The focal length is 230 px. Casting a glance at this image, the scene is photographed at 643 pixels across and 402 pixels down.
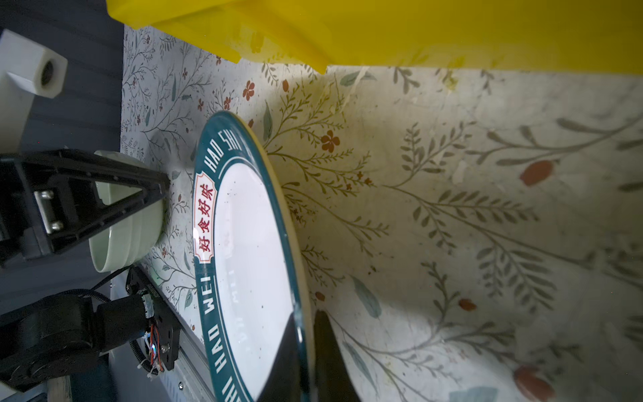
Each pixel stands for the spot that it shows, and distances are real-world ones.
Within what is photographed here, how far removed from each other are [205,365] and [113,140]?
1.706ft

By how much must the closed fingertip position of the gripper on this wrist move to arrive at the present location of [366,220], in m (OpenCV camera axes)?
(0.035, -0.036, 0.041)

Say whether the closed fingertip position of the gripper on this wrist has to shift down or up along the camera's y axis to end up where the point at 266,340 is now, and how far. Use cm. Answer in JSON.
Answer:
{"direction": "down", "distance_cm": 4.6}

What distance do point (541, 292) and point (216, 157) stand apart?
0.191 m

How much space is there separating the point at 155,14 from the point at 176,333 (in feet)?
1.131

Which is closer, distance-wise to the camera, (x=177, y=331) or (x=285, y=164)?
(x=285, y=164)

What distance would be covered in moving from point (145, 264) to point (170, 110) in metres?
0.255

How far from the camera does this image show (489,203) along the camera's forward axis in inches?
3.90

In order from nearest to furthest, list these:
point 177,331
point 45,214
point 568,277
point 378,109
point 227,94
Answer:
1. point 568,277
2. point 378,109
3. point 45,214
4. point 227,94
5. point 177,331

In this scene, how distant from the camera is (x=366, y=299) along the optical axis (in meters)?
0.136

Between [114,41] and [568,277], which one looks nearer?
[568,277]

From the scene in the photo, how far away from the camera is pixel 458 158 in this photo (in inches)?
4.18

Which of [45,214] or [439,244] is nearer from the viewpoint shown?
[439,244]

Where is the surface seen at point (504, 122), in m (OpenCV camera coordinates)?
(0.083, -0.029, 0.096)

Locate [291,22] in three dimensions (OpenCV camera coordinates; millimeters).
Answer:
(-8, -68, 95)

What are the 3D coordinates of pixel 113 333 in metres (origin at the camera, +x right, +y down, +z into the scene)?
(-0.274, 0.180, 0.315)

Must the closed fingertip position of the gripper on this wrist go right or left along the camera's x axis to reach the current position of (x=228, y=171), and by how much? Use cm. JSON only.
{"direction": "left", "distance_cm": 6.0}

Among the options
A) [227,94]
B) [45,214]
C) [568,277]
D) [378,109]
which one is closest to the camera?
[568,277]

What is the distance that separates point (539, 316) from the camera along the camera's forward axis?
0.090m

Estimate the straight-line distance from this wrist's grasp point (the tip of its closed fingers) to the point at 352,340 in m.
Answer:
0.065

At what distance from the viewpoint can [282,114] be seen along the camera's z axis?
0.589ft

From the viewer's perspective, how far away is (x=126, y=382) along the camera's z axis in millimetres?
483

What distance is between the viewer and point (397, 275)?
4.89 inches

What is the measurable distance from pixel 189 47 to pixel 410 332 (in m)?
0.354

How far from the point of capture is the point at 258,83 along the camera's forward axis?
19.8 cm

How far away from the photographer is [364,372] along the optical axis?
0.136 m

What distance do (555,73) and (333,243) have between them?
0.125 metres
